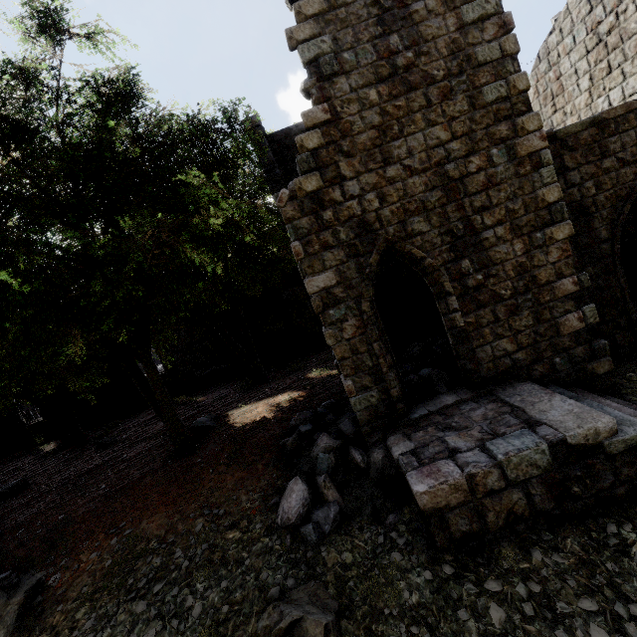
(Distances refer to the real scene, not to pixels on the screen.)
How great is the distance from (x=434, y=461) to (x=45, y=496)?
494 inches

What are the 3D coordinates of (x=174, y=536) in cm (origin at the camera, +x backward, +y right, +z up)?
(-709, -320, -486)

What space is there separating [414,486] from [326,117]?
738 cm

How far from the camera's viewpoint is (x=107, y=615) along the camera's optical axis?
5.87 m

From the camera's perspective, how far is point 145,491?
8750 millimetres

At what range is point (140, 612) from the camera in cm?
576

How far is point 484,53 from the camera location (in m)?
6.78

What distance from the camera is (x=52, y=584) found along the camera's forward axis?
677 cm

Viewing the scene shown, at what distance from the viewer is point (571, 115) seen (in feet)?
38.3

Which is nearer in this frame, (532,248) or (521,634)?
(521,634)

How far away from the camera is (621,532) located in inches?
194

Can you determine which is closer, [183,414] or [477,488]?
[477,488]

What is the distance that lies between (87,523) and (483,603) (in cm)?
916

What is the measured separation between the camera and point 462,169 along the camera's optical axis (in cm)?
695

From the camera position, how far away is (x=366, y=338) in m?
7.31

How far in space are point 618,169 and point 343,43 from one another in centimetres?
763

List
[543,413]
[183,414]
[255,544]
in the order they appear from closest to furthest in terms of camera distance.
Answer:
[543,413] < [255,544] < [183,414]

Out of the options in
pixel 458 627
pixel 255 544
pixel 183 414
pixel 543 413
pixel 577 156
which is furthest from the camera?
pixel 183 414

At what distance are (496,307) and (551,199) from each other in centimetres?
264

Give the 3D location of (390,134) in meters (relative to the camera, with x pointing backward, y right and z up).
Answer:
(-6.93, 1.57, 3.99)

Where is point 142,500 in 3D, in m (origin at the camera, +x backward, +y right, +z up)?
(-8.41, -4.64, -4.79)

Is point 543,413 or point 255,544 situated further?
point 255,544

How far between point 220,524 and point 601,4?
17646mm
